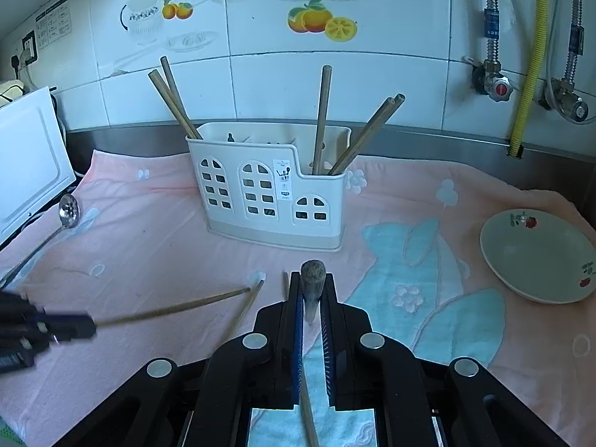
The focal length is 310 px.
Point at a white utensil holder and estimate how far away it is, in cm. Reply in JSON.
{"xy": [259, 189], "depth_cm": 35.1}
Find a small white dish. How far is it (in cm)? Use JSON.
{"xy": [538, 254], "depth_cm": 32.5}
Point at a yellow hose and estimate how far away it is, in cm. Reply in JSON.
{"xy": [520, 133], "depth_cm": 36.9}
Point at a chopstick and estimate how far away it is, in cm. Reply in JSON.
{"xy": [392, 104], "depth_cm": 23.7}
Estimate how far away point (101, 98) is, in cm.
52.5
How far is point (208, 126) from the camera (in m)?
0.388
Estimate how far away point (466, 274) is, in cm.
33.2
